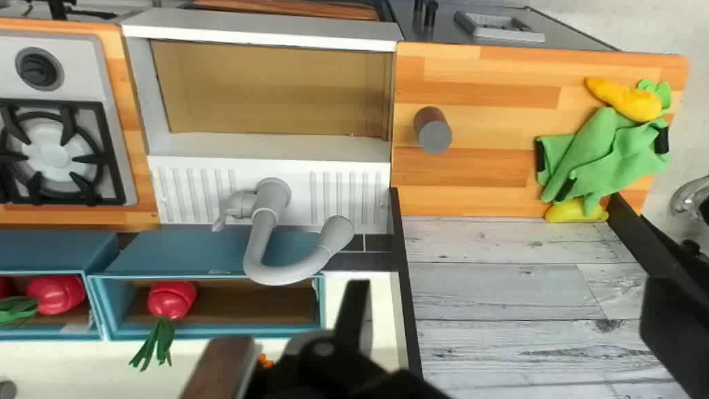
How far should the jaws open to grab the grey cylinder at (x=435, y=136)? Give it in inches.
1.7 inches
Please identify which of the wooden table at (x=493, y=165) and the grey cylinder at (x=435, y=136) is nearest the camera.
the grey cylinder
